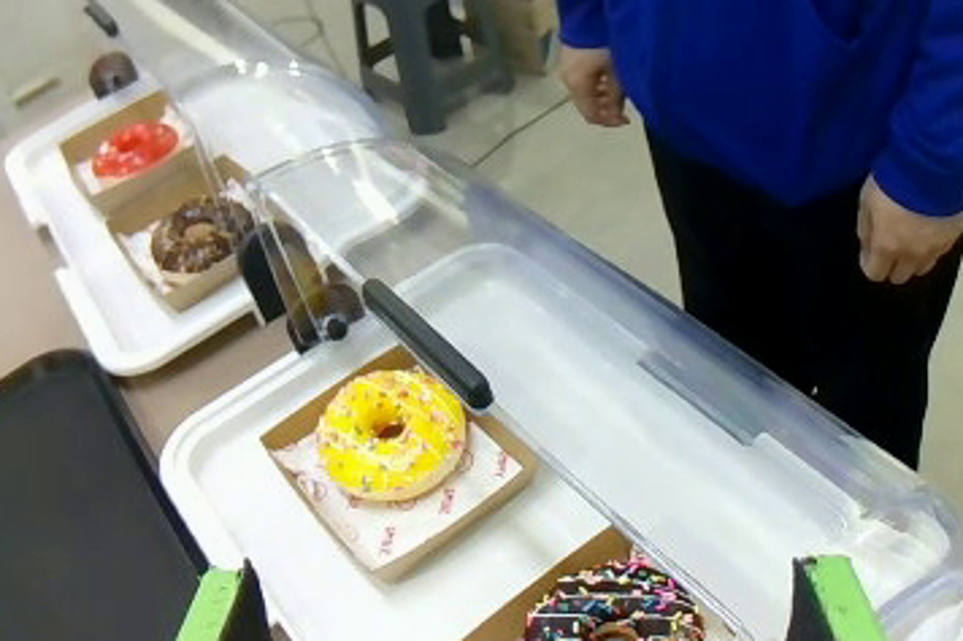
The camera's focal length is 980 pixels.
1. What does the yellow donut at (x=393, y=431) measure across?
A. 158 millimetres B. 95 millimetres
B. 95 millimetres
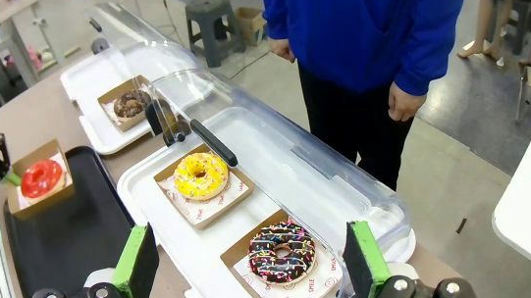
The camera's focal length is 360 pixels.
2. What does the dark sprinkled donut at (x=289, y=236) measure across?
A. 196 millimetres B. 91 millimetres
B. 91 millimetres
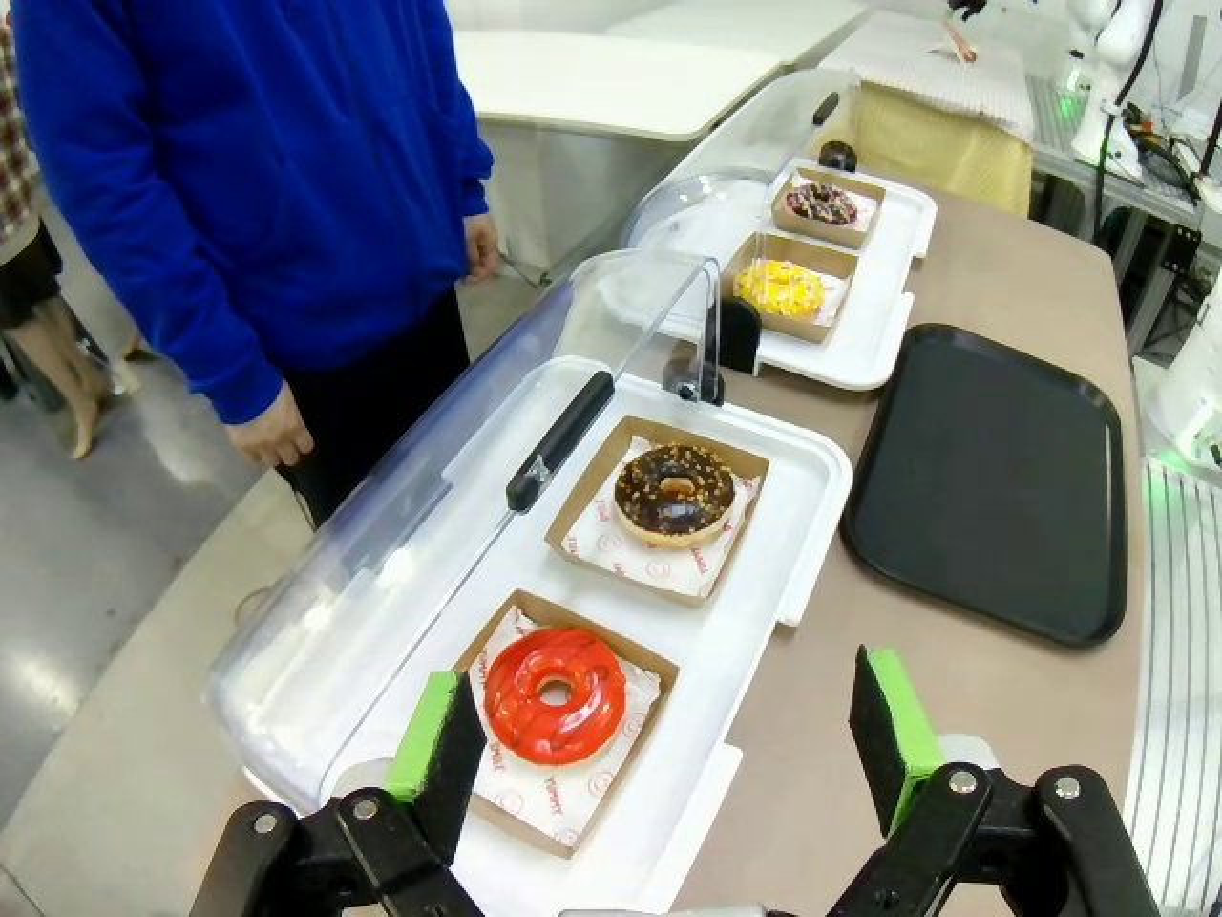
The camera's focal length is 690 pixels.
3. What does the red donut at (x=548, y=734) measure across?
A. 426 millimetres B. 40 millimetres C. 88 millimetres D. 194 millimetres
C. 88 millimetres
